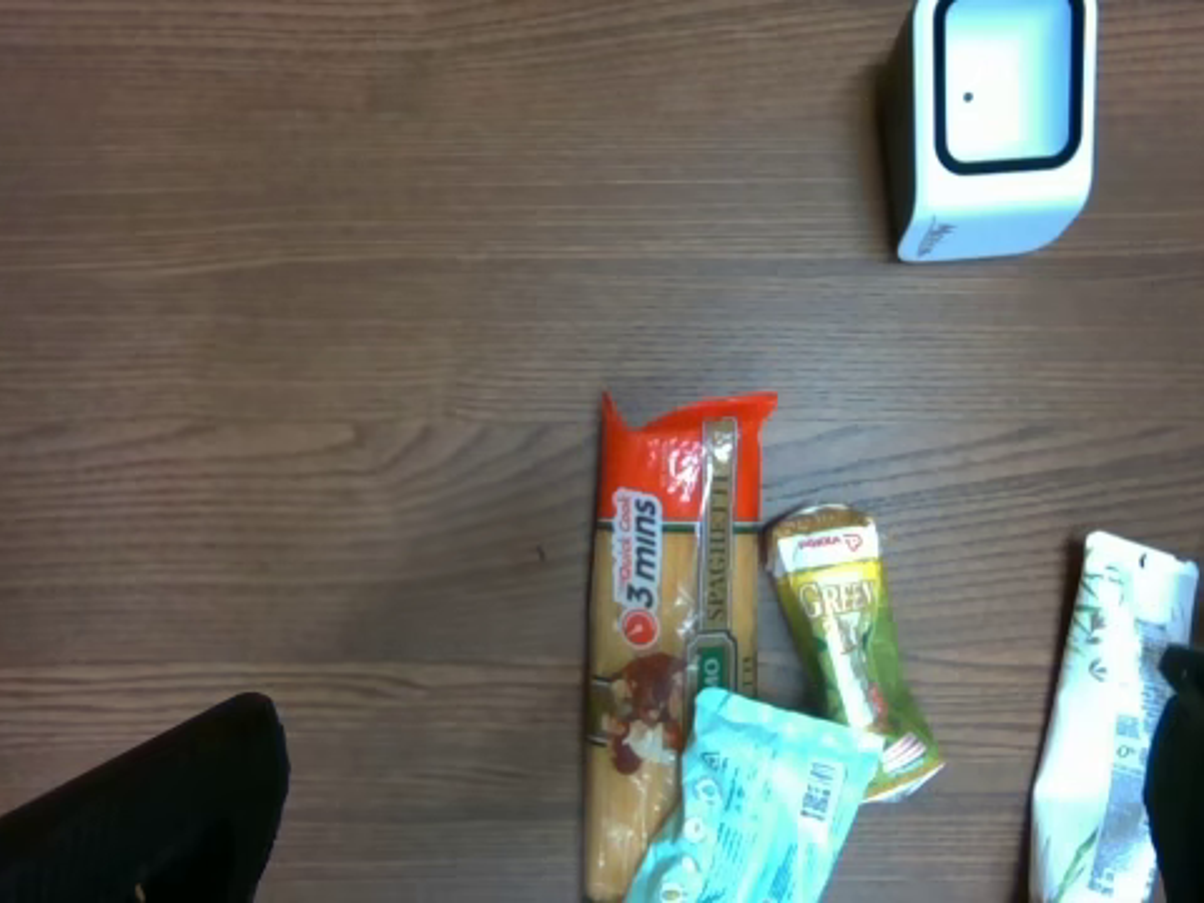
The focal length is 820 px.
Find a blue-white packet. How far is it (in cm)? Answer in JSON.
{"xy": [778, 766], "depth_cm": 35.5}
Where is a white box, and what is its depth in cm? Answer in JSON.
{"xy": [989, 66], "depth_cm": 38.1}
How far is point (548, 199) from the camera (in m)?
0.45
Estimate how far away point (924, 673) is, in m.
0.43
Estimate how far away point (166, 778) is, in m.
0.07
